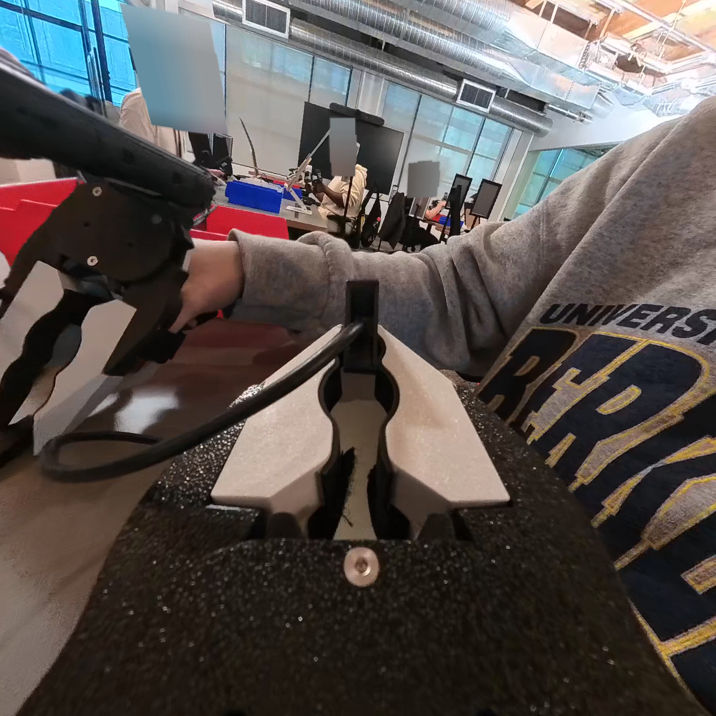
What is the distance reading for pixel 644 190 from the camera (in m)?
0.251

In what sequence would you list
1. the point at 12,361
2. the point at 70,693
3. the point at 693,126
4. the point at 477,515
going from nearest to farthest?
the point at 70,693, the point at 477,515, the point at 12,361, the point at 693,126

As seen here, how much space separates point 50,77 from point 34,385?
6.186 m

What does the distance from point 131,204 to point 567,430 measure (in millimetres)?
339

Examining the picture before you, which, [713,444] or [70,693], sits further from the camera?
[713,444]

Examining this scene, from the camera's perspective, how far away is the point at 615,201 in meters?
0.262

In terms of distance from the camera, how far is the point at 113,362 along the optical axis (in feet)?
0.540

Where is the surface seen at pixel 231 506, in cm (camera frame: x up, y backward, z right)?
(-3.1, -6.2, -2.6)

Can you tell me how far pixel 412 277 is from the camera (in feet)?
1.072

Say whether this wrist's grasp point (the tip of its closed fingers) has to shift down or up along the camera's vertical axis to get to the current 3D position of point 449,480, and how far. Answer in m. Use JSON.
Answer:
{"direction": "down", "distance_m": 0.043}

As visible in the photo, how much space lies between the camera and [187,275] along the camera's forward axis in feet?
0.581

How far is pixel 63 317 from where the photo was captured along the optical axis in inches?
7.04

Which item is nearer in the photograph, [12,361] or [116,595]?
[116,595]

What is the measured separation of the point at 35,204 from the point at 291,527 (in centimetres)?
36.7

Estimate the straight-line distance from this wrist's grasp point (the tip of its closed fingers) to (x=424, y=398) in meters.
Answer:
0.070

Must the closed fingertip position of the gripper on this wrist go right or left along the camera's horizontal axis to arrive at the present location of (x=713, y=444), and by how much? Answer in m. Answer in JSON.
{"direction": "right", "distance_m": 0.210}

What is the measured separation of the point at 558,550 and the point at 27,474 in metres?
0.245

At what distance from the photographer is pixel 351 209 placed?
297.2 cm

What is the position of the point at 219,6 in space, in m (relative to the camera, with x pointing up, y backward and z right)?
(5.300, -4.525, -2.093)

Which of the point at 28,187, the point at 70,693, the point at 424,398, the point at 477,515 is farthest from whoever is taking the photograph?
the point at 28,187

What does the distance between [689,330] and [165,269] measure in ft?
1.110

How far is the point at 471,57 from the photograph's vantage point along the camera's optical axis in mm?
4148

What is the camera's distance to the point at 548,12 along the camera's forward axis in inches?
145.20

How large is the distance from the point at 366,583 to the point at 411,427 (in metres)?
0.038

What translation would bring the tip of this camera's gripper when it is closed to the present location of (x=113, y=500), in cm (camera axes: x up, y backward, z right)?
(-9.3, -1.1, -13.3)

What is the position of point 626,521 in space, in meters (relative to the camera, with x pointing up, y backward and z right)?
(-0.107, -0.197, 0.176)

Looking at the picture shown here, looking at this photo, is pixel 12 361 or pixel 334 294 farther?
pixel 334 294
